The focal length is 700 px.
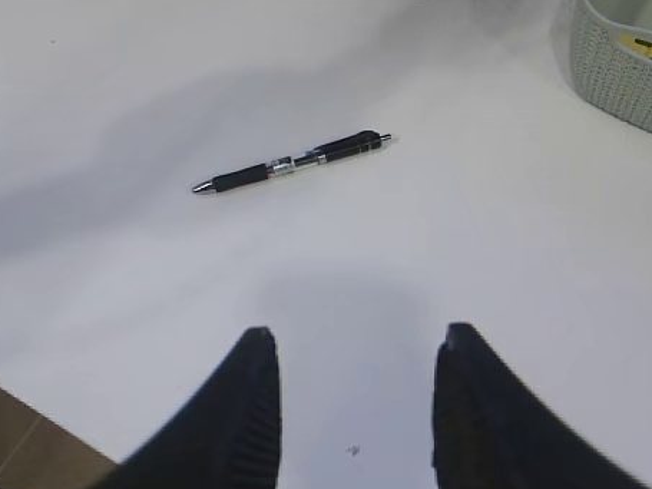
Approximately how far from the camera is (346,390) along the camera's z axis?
43.0cm

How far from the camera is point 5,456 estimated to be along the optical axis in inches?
46.62

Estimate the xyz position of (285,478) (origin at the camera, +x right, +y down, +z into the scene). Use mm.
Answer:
(-22, 131, 411)

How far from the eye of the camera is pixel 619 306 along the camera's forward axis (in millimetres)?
443

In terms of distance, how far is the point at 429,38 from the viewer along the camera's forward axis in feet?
1.839

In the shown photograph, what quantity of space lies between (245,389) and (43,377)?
39.4cm

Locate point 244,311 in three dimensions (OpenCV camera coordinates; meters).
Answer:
(-0.052, 0.043, 0.459)

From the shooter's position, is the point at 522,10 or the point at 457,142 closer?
the point at 457,142

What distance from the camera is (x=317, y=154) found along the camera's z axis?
1.653 feet

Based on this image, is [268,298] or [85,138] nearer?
[268,298]

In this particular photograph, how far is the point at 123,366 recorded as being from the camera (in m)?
0.448

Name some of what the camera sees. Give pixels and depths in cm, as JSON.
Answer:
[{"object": "loose pen", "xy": [291, 162], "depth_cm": 50.2}]

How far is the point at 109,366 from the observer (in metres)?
0.449

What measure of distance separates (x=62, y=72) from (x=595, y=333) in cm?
44.1

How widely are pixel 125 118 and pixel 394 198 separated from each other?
216mm

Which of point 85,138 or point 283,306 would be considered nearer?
point 283,306

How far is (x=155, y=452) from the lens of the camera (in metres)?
0.082

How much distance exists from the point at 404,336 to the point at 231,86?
0.796 feet
